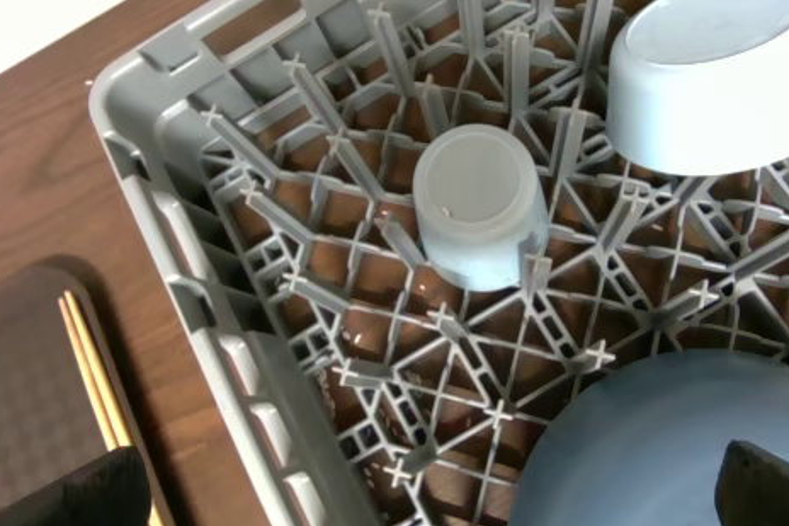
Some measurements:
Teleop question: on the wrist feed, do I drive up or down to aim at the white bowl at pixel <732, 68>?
Up.

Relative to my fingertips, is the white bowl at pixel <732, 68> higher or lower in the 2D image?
Higher.

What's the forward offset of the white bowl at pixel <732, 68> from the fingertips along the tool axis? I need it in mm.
Approximately 179 mm.

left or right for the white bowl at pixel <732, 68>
Right.

